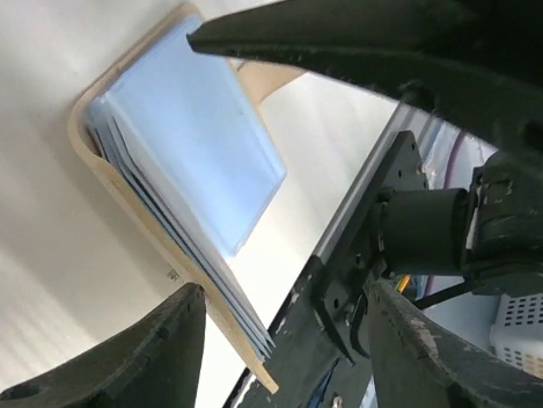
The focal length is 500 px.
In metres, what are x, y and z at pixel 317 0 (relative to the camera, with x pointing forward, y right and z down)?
(0.158, 0.015, -0.063)

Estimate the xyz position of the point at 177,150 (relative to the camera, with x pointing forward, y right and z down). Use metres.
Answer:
(0.220, -0.040, -0.023)

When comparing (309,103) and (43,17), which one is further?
(309,103)

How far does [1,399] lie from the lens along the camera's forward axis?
7.0 cm

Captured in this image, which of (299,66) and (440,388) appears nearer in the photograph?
(440,388)

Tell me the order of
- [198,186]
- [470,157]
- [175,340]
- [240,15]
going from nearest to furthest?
[175,340], [240,15], [198,186], [470,157]

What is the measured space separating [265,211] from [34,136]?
12.9 cm

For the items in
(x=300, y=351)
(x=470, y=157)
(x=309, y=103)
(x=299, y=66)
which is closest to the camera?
(x=299, y=66)

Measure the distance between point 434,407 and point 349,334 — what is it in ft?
0.825

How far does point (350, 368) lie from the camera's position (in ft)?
1.082

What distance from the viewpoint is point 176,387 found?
106mm

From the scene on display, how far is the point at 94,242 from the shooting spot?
185 millimetres

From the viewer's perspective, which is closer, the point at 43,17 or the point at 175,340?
the point at 175,340

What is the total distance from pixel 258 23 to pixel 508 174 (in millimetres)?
210

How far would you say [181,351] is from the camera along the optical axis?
0.111m

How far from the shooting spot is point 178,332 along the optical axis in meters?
0.110

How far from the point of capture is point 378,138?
39.2 cm

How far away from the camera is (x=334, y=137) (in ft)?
1.103

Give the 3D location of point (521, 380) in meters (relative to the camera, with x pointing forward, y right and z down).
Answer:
(0.075, 0.039, 0.027)

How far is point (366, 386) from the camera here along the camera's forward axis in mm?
347

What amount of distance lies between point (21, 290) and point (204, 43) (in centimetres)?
9.7

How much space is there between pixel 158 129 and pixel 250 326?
91 mm

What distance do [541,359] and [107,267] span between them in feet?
1.862
